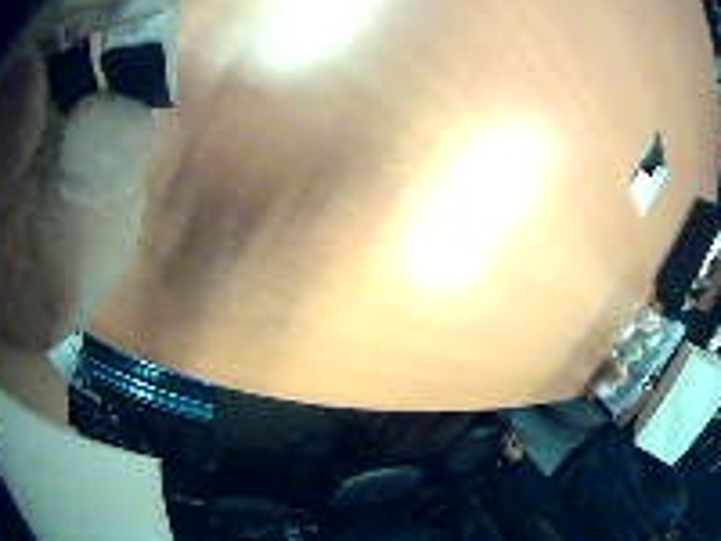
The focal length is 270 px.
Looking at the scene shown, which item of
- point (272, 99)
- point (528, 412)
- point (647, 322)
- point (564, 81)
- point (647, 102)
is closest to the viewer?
point (272, 99)

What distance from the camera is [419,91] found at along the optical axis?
0.233 m

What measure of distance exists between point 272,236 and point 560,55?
413mm

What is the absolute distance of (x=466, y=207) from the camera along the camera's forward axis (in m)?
0.306

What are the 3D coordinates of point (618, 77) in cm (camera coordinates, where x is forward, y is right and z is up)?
(23.5, 38.4, 32.6)

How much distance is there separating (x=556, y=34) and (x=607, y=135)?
0.656ft

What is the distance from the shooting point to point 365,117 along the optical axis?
0.239m

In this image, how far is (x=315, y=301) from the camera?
0.324 meters

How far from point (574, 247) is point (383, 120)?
41.0 centimetres

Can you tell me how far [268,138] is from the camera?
0.764ft

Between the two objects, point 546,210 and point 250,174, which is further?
point 546,210

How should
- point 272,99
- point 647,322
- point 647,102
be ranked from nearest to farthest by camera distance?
point 272,99
point 647,102
point 647,322

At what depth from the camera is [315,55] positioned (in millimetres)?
204

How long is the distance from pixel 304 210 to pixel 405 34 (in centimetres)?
19.8

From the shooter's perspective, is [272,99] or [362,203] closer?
[272,99]

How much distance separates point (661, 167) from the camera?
343mm

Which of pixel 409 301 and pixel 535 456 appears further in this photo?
pixel 535 456

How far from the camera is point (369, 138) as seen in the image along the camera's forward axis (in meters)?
0.249

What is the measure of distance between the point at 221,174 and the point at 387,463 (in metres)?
1.370

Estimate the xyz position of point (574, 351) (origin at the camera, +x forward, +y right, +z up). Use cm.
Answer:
(60.1, 60.9, -24.9)

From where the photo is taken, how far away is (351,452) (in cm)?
183.1

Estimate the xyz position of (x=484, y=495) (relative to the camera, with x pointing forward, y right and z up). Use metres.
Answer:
(1.571, 0.839, -1.811)

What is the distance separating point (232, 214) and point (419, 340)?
29.9cm
